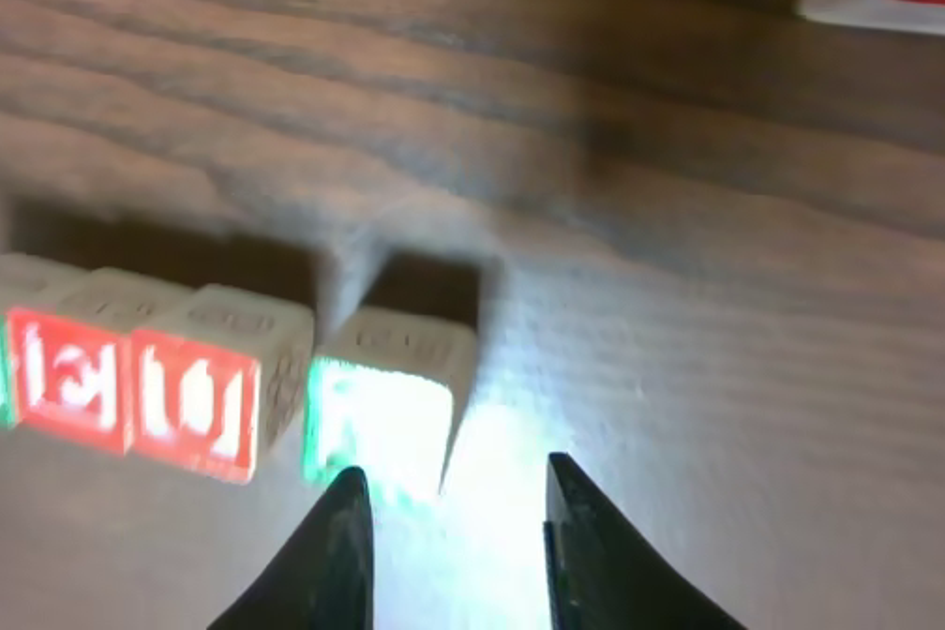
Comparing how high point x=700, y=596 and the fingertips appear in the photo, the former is lower.
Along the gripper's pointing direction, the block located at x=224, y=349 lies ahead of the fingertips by 0.04 metres.
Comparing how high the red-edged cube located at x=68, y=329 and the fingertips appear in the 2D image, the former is higher.
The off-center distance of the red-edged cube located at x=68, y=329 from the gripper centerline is 0.08 metres left.
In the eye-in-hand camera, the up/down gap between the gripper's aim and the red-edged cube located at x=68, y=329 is 0.01 metres up.
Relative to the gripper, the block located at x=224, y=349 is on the left.
